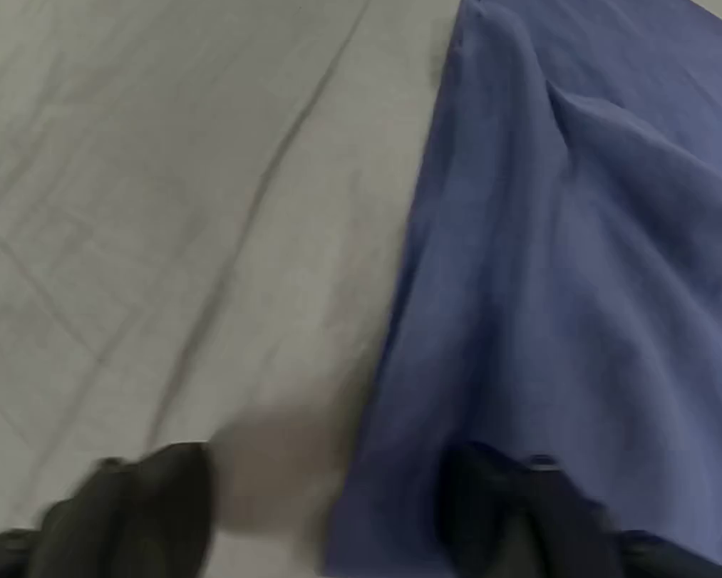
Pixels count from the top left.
Camera distance of point x=377, y=293? -> Point x=377, y=293 has a depth from the camera of 12.5 cm.
Please verify whether the lens is less than 7.4 cm from point x=161, y=314. -> No.
Quick one: depth of point x=22, y=358? -> The distance between the camera and point x=22, y=358 comes out to 11.4 cm.
Tell me how far it is between point x=487, y=456 and point x=22, y=358. -> The vector from point x=487, y=456 to point x=22, y=358 has a length of 17.1 cm.
how far away is point x=266, y=257 from the camera in this shot -> The distance between the camera and point x=266, y=257 comes out to 12.6 cm.
From point x=465, y=49, how far is point x=266, y=257? -> The actual distance between point x=465, y=49 and point x=266, y=257 is close to 11.7 cm.
